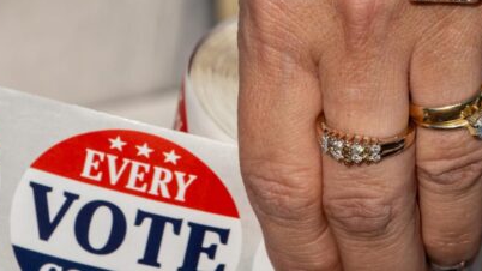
Which object, the gold ring located at (361, 145) or the point at (7, 67), has more distance to the camera?

The point at (7, 67).

Is the point at (481, 31) nearer to the camera than the point at (84, 30), or the other way round?

The point at (481, 31).

The point at (347, 38): less than 30 inches from camera? Return a boolean.

True

What's the straight distance from the point at (84, 30) over to the gold ring located at (361, 145)? Measure in inches. Roughly is fine.

~6 inches.

Estimate the real-world distance between the point at (7, 67) and the point at (347, 38). Measure in inches. Roughly is fine.

~6 inches.

